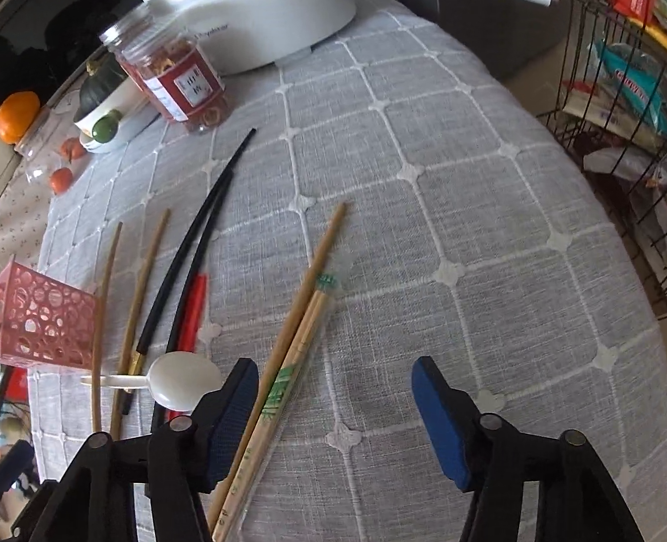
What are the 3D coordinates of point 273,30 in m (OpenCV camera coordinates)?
(-0.057, -0.232, 0.223)

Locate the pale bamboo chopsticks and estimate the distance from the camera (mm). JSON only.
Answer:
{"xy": [298, 349], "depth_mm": 153}

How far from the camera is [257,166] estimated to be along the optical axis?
21.7 centimetres

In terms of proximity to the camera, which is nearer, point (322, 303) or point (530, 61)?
point (322, 303)

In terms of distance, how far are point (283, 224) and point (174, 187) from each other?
126 millimetres

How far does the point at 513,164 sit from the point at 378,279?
117mm

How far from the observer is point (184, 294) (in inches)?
7.30

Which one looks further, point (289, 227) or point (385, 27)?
point (385, 27)

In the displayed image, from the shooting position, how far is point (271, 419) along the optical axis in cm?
14.3

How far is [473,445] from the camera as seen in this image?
0.07 metres

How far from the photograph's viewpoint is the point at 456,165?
0.17 m

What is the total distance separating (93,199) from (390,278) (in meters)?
0.36

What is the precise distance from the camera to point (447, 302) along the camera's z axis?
14.6cm

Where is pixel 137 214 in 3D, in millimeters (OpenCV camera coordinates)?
(-181, -54, 238)

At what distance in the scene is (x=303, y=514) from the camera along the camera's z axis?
0.397 ft

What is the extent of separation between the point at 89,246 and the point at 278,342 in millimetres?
255

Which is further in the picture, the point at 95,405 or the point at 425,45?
the point at 425,45

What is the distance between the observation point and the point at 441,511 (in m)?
0.10
